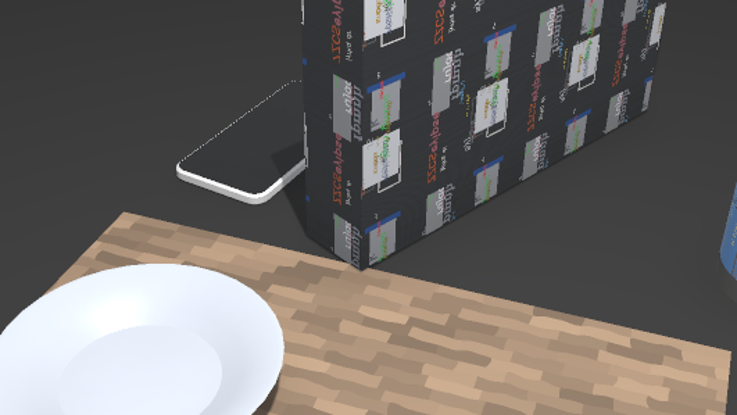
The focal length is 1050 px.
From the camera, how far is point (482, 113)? ~64.5 cm
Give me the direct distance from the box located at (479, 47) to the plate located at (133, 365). ~26.5 cm
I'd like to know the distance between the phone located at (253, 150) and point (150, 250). ~12.0 cm
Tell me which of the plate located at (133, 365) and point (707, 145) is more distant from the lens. Point (707, 145)
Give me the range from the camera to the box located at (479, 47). ~61.4 cm
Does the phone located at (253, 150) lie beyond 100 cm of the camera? No
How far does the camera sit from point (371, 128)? ~57.8 cm
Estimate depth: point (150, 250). ~64.6 cm
